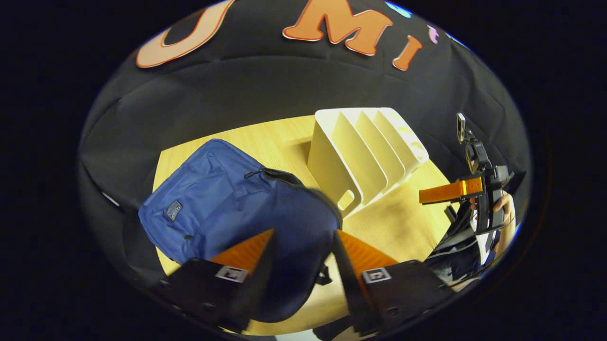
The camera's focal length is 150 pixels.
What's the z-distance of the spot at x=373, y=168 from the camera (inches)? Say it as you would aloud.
thirteen inches

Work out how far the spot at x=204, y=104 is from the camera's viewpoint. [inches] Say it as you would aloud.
fourteen inches

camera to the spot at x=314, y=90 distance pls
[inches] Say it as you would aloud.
twenty inches

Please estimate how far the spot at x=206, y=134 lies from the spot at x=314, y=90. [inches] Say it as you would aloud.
eighteen inches

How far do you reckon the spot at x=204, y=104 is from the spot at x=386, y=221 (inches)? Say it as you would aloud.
twenty-seven inches

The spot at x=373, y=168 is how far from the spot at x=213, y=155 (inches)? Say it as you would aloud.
fifteen inches

